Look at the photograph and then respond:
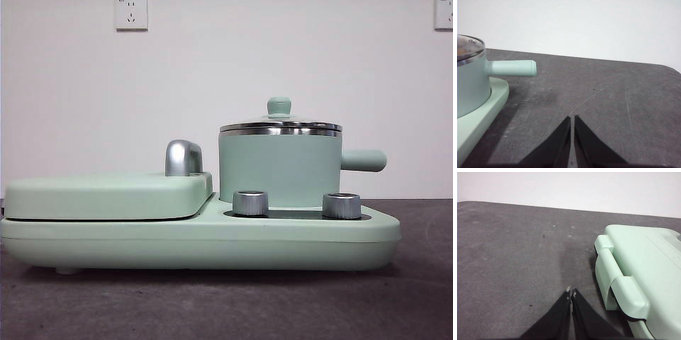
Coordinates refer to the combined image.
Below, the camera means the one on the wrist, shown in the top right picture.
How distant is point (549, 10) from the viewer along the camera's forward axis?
2.132 feet

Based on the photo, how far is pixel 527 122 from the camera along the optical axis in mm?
325

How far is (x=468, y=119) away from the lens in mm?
237

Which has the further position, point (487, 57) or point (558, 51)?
point (558, 51)

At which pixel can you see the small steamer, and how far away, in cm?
(471, 78), 23.7 cm

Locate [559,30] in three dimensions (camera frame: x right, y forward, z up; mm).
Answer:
(-52, 683, 230)

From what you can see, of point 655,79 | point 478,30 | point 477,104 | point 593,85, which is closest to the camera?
point 477,104

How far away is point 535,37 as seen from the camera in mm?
704

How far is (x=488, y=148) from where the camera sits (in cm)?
26.0

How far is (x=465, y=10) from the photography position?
0.667 metres

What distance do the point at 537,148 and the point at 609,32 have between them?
669mm

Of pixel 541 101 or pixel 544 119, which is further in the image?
pixel 541 101

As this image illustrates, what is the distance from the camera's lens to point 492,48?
732 mm

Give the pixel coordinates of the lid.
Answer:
(469, 47)

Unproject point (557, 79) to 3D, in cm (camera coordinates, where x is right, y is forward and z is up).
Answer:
(-4.5, 51.4, 1.4)

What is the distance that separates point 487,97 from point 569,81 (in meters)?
0.265

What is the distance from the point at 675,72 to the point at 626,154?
1.802ft

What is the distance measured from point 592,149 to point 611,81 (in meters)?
0.471

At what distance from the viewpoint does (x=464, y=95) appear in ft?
0.772
